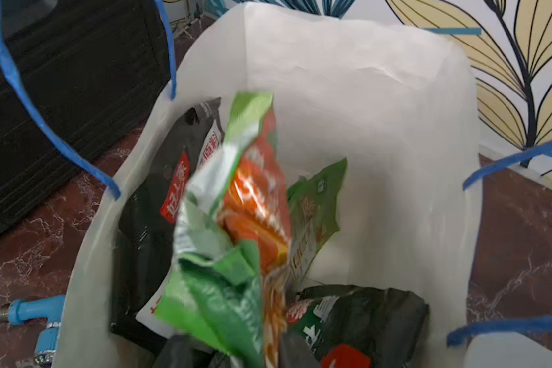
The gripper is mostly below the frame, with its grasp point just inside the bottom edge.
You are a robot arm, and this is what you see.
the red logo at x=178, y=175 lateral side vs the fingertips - Left.
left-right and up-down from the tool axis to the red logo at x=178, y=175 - Left: 4.1cm / down: 2.5cm.
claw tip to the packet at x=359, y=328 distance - 11.7cm.
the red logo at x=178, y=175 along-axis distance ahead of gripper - 14.0cm.
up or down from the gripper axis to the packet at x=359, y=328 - Down.
